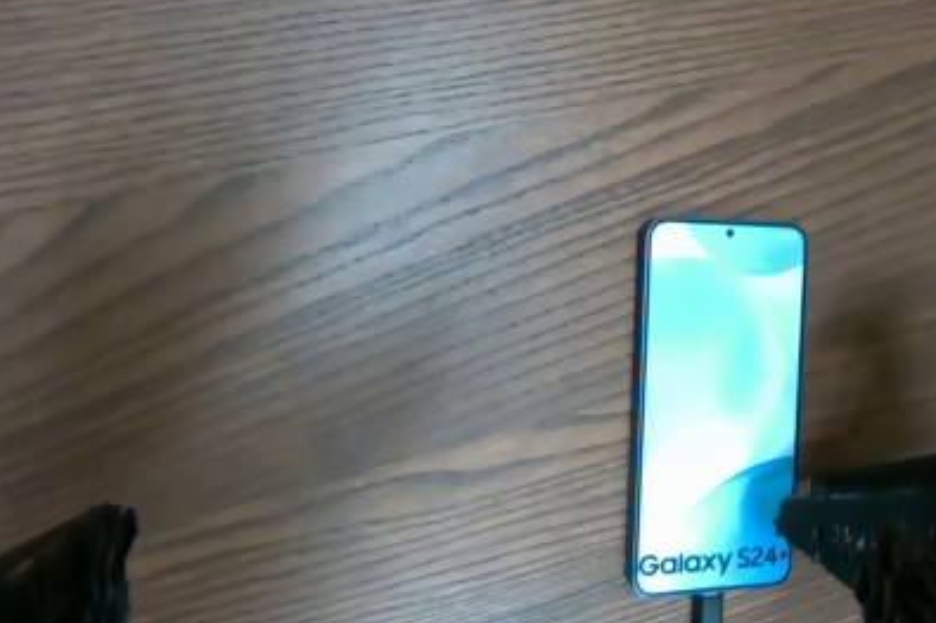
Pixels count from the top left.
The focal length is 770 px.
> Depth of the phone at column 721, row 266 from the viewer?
Approximately 32.1cm
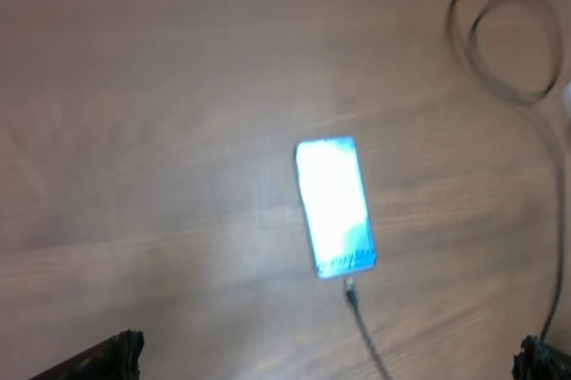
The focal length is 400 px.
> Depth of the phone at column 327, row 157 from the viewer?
Approximately 48.0cm
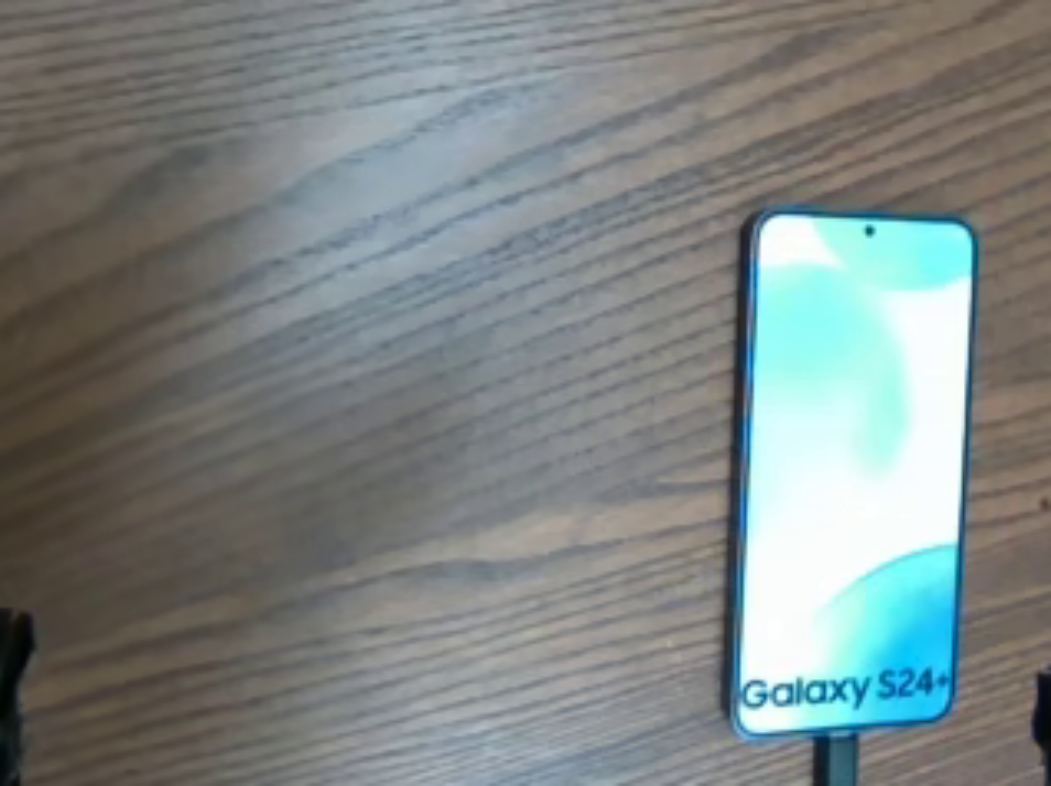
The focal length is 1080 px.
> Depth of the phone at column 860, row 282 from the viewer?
Approximately 32.1cm
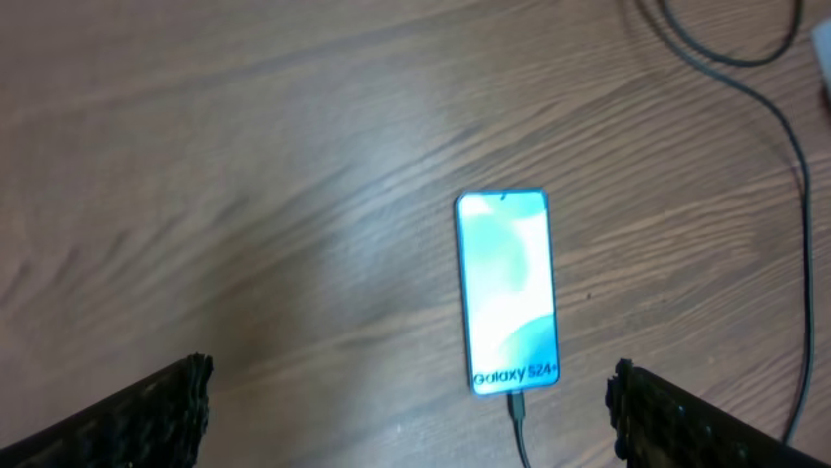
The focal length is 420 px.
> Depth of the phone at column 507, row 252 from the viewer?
Approximately 33.3cm
